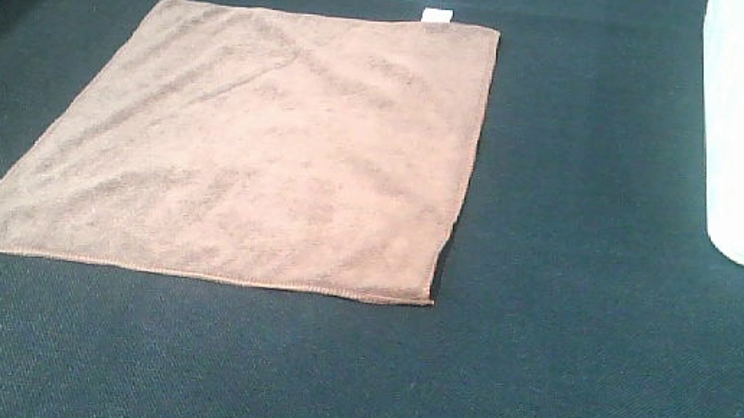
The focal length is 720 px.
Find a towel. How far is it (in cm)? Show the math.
Pixel: (250, 146)
Endpoints: (60, 115), (470, 170)
Size in pixels = √((470 − 60)² + (170 − 115)²) = 414 px
True size ≈ 32.7 cm
Distance from the camera = focal length × true size ÷ size in pixels = 720 × 32.7 ÷ 414 = 56.9 cm
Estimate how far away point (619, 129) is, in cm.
56.1
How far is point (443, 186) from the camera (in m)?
0.521
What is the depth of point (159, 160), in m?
0.539
